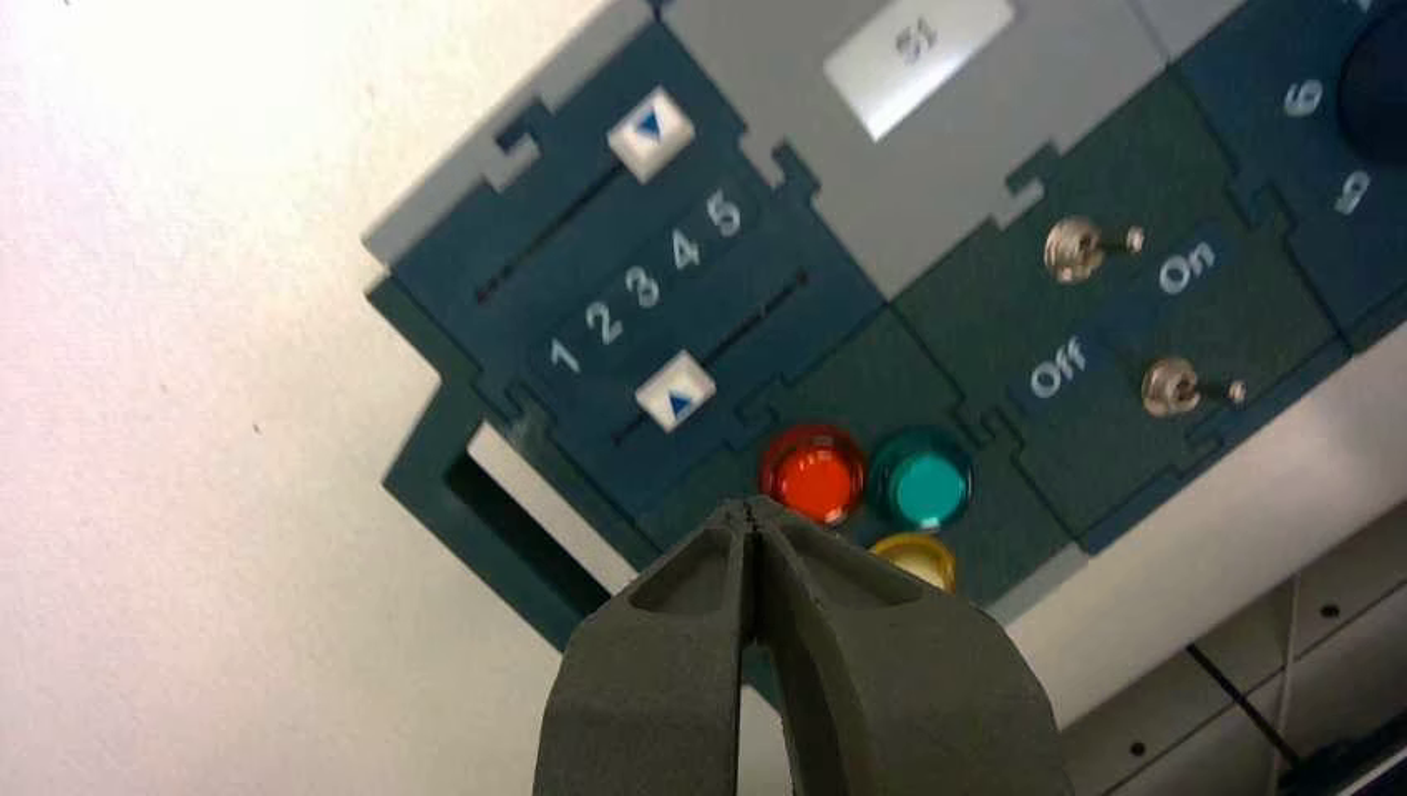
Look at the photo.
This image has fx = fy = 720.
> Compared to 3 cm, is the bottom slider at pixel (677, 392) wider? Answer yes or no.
no
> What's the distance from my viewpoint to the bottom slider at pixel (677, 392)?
20.4 cm
